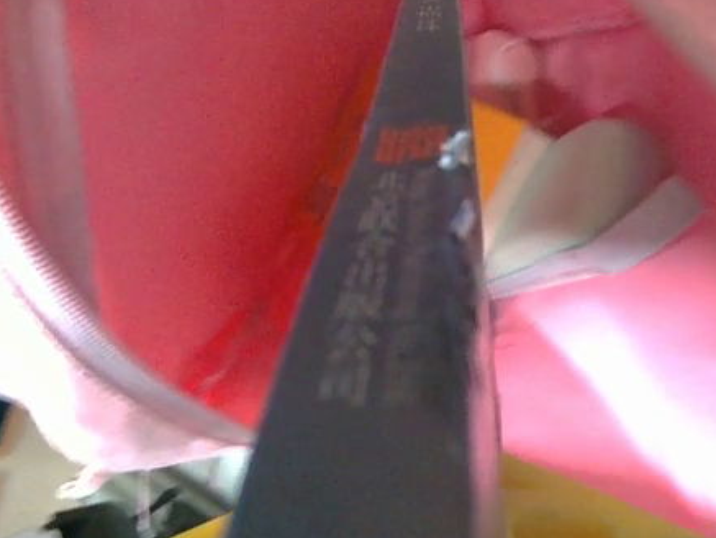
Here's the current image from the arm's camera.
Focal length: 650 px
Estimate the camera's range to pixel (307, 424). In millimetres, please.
49 millimetres
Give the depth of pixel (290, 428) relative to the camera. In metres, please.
0.049 metres
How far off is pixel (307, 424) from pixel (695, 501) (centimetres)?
34.8 centimetres
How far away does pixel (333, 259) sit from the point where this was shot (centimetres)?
6.2 centimetres
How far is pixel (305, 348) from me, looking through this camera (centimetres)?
5.5 centimetres
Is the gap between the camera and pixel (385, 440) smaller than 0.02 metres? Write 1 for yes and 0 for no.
0
